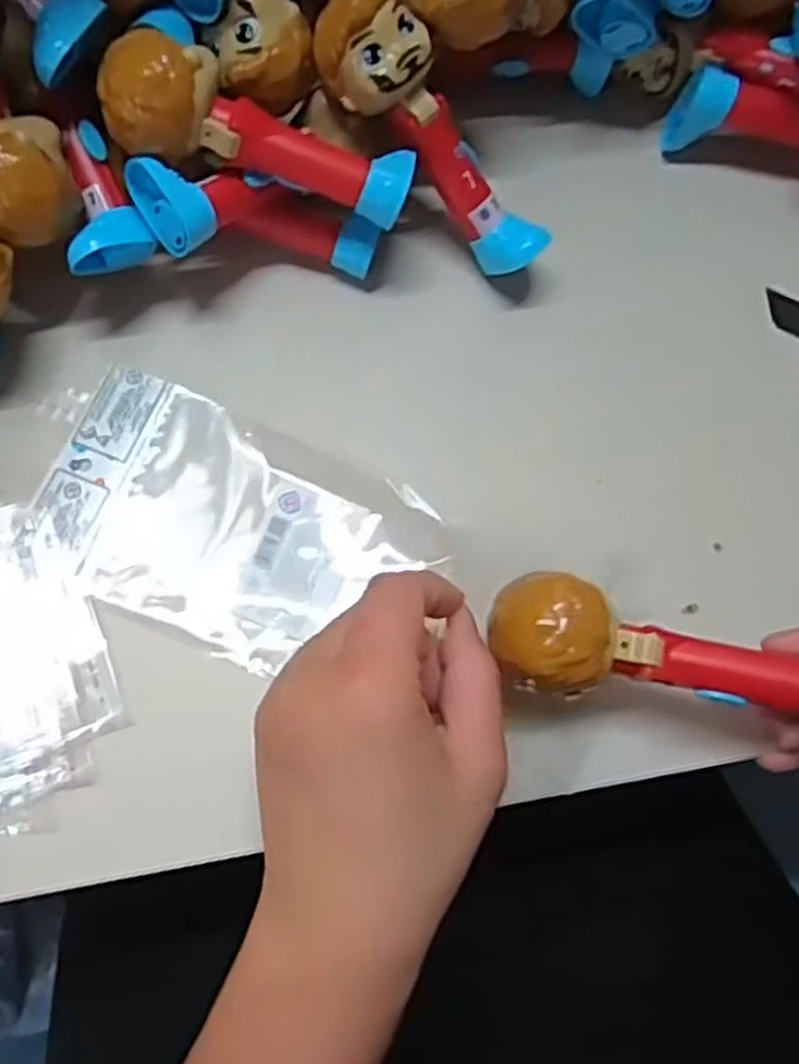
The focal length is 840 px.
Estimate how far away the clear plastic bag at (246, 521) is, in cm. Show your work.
Edge pixels: (75, 422), (348, 610)
Actual span: about 13.4 cm
Span in the image = sqrt((348 - 75)^2 + (610 - 422)^2) = 331 px
Distance = focal length * actual span / span in the image = 840 * 13.4 / 331 = 34.0 cm
